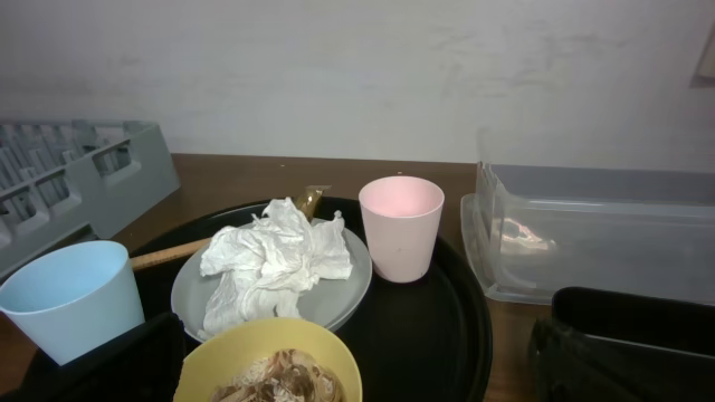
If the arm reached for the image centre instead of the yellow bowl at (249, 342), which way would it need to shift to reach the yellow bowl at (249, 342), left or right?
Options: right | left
left
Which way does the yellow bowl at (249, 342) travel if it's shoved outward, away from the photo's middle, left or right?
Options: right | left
left
